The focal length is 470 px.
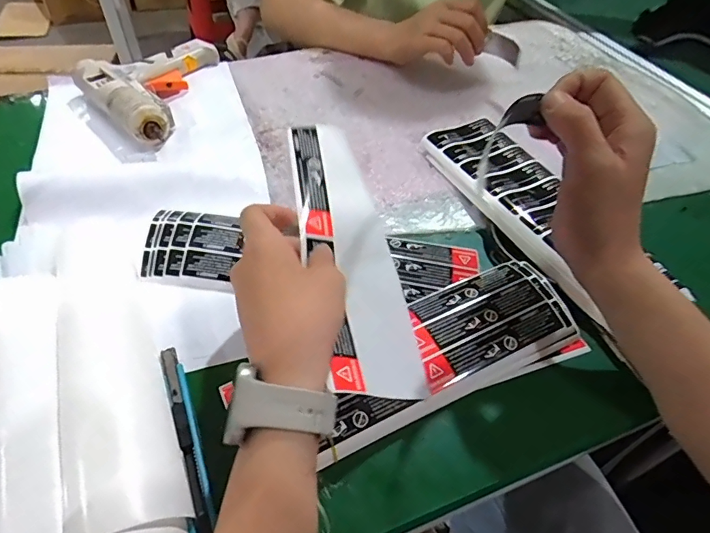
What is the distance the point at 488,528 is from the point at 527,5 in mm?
844

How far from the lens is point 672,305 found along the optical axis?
11.16 inches

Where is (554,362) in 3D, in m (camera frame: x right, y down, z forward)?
(0.146, 0.071, 0.341)

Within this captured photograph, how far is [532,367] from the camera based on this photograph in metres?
0.339

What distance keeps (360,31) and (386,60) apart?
0.051 meters

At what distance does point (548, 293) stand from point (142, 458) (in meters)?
0.304

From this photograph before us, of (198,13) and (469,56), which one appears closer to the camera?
(469,56)

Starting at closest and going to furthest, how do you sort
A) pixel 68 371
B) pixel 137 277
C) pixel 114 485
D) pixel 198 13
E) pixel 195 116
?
pixel 114 485 → pixel 68 371 → pixel 137 277 → pixel 195 116 → pixel 198 13

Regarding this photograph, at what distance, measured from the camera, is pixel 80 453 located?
0.268 m

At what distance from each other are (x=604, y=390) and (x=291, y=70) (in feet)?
1.682

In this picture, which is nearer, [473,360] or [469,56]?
[473,360]

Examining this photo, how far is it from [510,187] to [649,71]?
39.1 cm

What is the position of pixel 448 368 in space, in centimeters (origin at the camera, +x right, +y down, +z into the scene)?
(6.4, 7.0, 31.9)

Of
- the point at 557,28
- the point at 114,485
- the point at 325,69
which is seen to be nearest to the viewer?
the point at 114,485

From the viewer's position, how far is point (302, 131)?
1.320ft

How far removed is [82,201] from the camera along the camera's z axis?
16.39 inches

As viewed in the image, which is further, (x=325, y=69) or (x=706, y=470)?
(x=325, y=69)

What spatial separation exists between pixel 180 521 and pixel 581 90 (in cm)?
33.7

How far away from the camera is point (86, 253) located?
0.377m

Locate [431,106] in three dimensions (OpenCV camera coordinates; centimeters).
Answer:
(9.0, -18.8, 54.6)

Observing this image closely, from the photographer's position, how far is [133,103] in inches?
18.79

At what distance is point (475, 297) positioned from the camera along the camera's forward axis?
0.356 m

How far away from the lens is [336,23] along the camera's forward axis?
64.1cm
